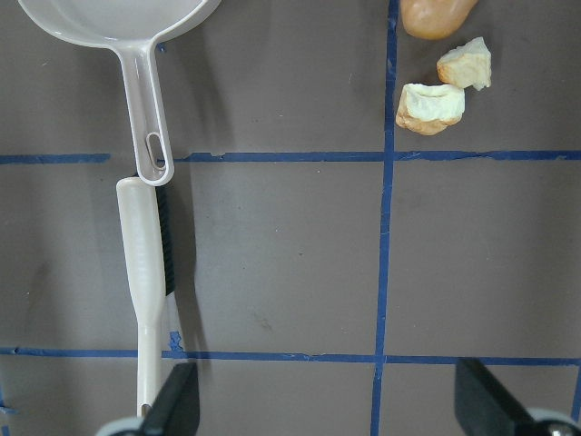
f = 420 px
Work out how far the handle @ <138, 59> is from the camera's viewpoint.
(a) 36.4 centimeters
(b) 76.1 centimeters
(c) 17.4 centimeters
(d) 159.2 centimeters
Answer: a
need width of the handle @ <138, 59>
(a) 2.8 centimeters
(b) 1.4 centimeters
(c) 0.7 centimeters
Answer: a
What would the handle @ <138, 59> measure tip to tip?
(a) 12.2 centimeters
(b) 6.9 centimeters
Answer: a
